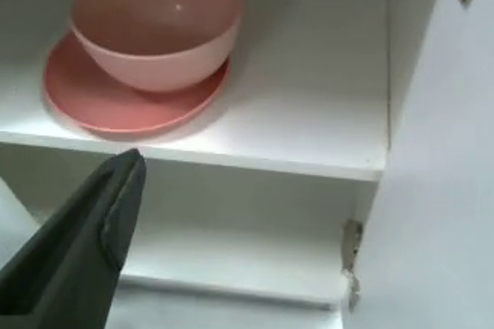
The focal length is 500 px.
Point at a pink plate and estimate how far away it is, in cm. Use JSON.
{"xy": [116, 110], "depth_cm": 41.2}
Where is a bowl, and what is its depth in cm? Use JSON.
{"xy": [157, 9], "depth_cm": 44.7}
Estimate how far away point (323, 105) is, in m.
0.433
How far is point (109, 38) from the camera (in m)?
0.424
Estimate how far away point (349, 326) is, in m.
0.598
